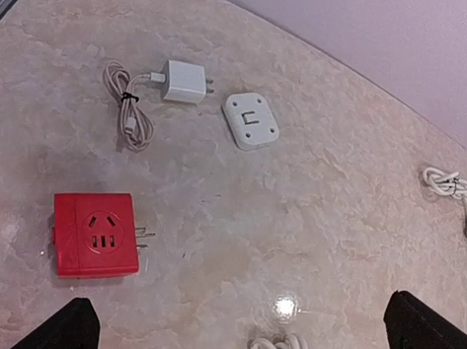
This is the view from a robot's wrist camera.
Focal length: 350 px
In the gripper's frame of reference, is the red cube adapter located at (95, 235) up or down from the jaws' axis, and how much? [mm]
67 down
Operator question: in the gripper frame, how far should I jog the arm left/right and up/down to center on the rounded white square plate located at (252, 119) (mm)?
19 right and 61 down
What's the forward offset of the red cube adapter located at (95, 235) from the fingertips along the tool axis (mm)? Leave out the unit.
112
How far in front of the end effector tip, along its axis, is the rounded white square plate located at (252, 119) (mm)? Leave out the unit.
306
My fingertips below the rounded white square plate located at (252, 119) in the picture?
yes
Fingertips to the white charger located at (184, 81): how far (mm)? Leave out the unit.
295
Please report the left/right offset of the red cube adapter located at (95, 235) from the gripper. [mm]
98 left
